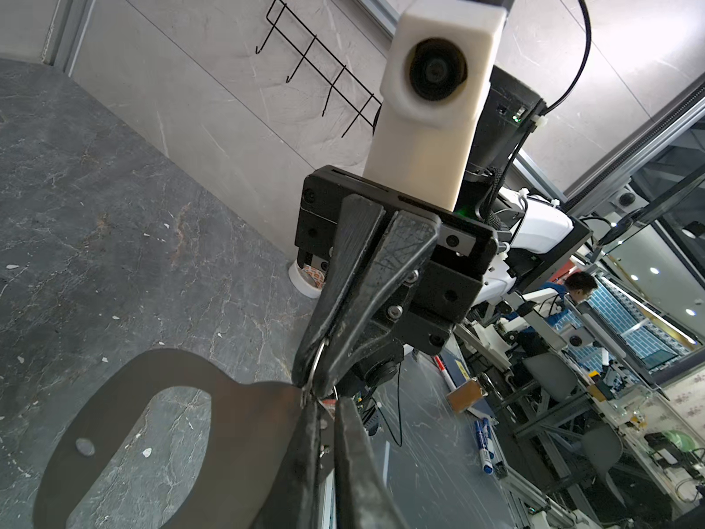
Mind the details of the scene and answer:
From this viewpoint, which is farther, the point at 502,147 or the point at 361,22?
the point at 361,22

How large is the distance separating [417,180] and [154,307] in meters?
0.373

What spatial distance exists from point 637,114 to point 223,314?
85.5 cm

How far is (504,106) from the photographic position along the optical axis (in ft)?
0.595

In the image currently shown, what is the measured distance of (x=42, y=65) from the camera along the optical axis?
50.4 cm

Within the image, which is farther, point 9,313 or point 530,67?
point 530,67

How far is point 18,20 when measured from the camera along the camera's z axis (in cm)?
45.8

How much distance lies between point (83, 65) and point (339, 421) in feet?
2.891

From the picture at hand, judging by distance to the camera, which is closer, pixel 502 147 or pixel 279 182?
pixel 502 147

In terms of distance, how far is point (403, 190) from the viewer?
5.87 inches

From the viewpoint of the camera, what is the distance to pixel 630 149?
62.8 centimetres

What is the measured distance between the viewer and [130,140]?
550mm

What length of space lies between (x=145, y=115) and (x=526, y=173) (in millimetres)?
848

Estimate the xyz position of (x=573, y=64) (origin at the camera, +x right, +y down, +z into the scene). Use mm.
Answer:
(419, -359, 585)

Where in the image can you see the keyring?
(250, 412)

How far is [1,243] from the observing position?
0.282m

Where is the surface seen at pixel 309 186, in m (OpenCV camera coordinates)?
(-0.022, -0.037, 0.147)

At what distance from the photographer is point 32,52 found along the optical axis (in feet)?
1.671
